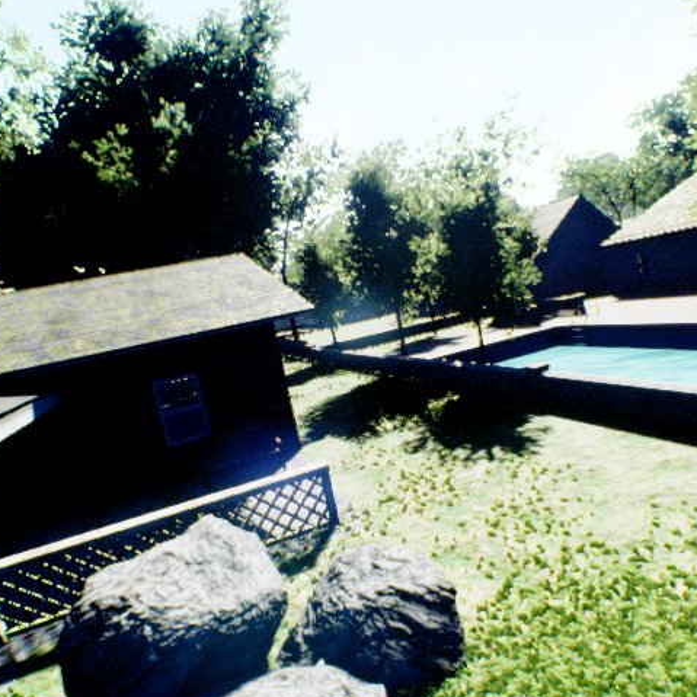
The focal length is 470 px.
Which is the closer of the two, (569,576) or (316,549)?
(569,576)

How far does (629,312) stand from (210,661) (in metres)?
26.1

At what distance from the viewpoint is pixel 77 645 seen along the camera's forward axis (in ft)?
12.5

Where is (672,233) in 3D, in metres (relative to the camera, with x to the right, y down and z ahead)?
(18.31, -6.33, 28.01)

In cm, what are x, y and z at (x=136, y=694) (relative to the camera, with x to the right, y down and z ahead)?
(-182, 297, 365)

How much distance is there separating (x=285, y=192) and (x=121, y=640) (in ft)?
143

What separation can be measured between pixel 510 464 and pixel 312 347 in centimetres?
2266

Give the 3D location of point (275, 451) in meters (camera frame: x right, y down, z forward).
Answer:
(-1.67, 2.39, 10.37)

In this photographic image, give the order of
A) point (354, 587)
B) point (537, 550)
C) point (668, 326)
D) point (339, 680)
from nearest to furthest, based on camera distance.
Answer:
point (339, 680)
point (354, 587)
point (537, 550)
point (668, 326)

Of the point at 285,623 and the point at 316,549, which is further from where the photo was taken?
the point at 316,549

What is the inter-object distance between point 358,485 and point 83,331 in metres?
6.78

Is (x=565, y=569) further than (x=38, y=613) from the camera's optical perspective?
No

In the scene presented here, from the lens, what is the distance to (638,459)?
786 centimetres

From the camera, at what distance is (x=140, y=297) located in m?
12.2

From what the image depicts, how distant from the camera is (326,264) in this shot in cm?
2844

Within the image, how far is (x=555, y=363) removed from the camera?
2454cm

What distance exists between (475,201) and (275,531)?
11400 mm

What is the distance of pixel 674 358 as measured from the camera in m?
19.2

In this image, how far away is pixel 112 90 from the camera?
4811 centimetres

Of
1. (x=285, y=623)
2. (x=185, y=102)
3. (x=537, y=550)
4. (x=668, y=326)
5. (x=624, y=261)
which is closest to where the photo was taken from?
(x=285, y=623)

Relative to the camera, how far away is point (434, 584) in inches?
179

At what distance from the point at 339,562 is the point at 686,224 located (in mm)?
30691

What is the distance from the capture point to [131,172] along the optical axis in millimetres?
46868
